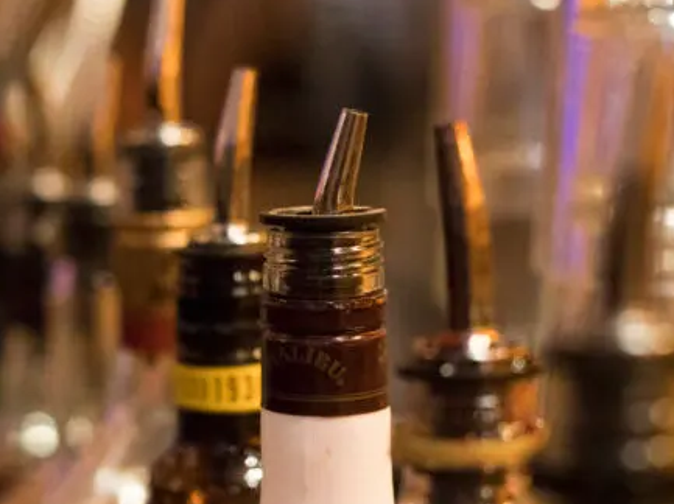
Prompt: What's the z-distance of the metal pour spout at column 640, row 196 from the camera?
Response: Roughly 496mm

Prompt: What's the z-distance of pixel column 301, row 234 from the camera?
Response: Roughly 572mm

Prompt: What's the z-distance of pixel column 494, row 83 from the camera?
Response: Roughly 1025mm

Prompt: What's the z-distance of pixel column 210, row 467 from the camera?
Response: Roughly 667mm

Prompt: What's the z-distance of pixel column 240, row 430 from the camera?
Response: Roughly 661mm

